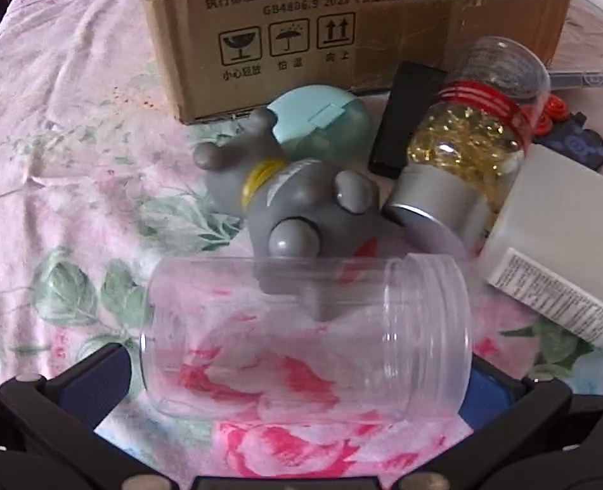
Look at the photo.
What distance separates point [368, 217] from the camera, in centimetres? Number only.
16.8
Estimate depth: point [285, 407]. Report lengths in centimetres. Number only.
12.3
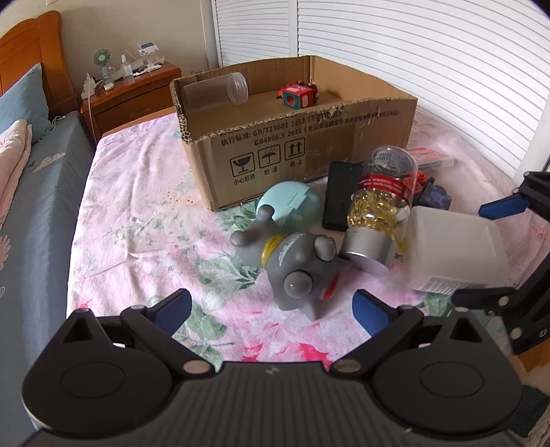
What distance separates point [188, 351] from the camera, in centimetres? Number only.
6.7
Estimate depth: point [326, 177]. Report lengths in centimetres. Number only.
25.6
